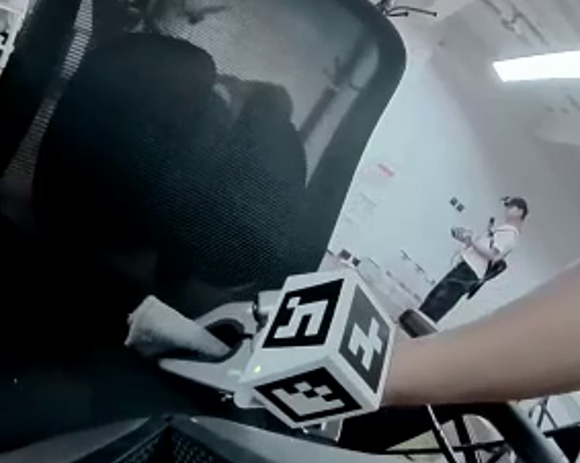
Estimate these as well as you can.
the spot at x=369, y=160 depth value (centimetres) = 358.7
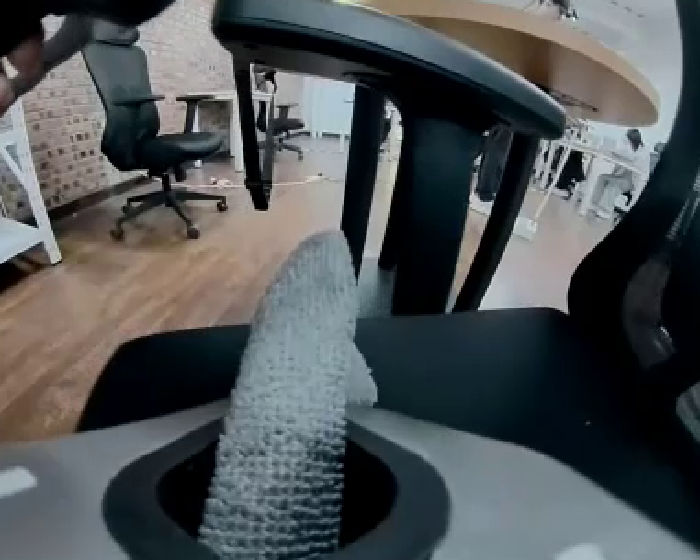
the grey cloth @ x=300, y=344 depth value (centimetres) = 8.1
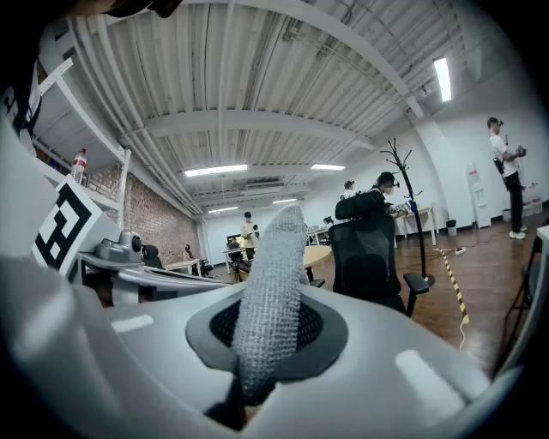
the chair @ x=369, y=254 depth value (centimetres) = 77.4
